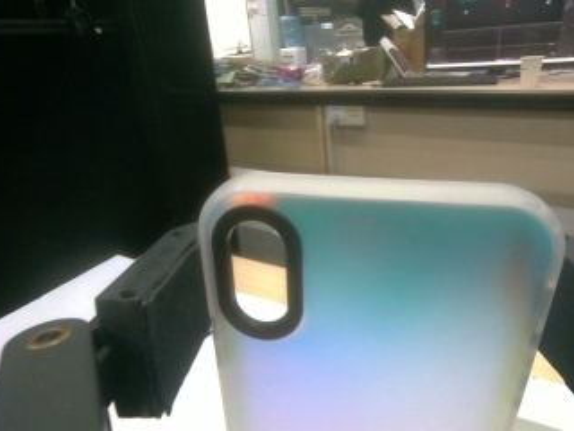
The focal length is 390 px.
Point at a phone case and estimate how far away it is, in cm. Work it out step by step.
Location: (395, 315)
Edge pixels: (208, 300), (549, 300)
Apparent size = 549 - 208 = 341 px
Actual size ≈ 6.7 cm
Depth = focal length · actual size / apparent size = 390 · 6.7 / 341 = 7.7 cm
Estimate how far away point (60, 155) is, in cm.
117.8
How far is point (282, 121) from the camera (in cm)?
178.8
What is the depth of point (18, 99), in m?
1.05
